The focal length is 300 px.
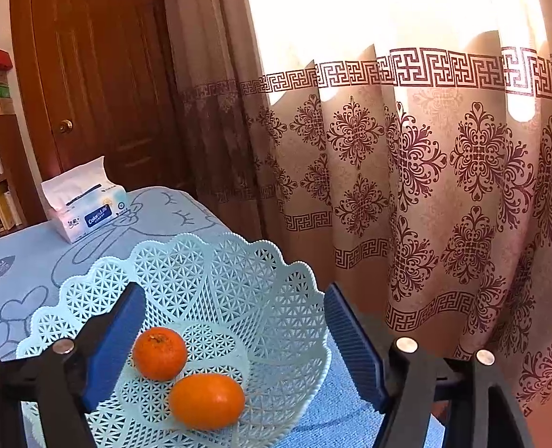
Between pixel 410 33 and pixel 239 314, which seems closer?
pixel 239 314

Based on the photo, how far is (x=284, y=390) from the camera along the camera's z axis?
0.499ft

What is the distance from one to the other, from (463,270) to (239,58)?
924 mm

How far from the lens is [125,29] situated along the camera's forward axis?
3.405ft

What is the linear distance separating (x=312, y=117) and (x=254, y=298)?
0.614 m

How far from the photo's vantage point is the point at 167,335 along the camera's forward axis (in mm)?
180

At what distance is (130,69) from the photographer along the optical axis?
113.1 cm

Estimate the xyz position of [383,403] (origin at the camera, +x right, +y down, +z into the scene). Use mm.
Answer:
(29, 45, 62)

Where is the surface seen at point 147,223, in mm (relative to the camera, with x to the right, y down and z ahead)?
(-189, 0, 409)

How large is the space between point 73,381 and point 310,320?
14.5 cm

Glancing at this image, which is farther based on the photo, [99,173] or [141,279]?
[99,173]

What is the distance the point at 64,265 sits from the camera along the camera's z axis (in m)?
0.320

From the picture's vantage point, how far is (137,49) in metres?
1.106

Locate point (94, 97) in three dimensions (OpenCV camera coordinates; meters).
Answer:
(-0.834, -0.597, 1.098)

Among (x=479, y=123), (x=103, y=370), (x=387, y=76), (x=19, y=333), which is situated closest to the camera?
(x=103, y=370)

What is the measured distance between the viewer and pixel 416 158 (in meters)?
0.348

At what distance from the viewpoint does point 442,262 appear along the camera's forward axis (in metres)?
0.429

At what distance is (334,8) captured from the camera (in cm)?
48.8

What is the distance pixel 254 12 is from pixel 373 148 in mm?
463

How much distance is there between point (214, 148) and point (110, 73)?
2.261 feet

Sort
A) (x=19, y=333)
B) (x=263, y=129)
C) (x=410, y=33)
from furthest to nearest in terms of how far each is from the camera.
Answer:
1. (x=263, y=129)
2. (x=410, y=33)
3. (x=19, y=333)

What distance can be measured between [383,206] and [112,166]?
121.7cm

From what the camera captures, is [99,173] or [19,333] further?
[99,173]
